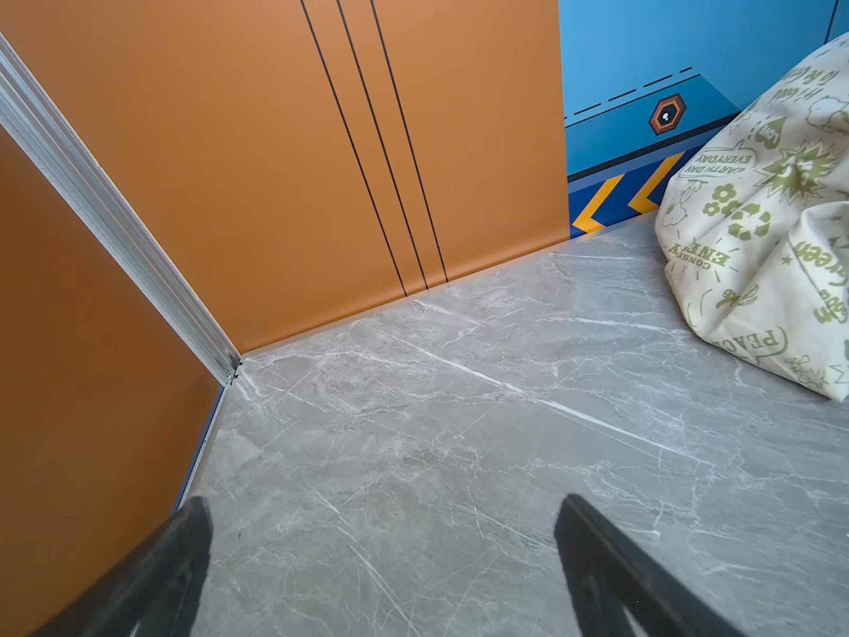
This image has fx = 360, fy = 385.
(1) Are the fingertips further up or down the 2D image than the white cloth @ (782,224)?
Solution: Down
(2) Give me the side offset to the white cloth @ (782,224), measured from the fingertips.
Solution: Right 34.6 cm
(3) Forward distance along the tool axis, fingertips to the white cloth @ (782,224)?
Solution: 24.2 cm
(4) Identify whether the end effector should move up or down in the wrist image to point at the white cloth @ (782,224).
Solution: Up
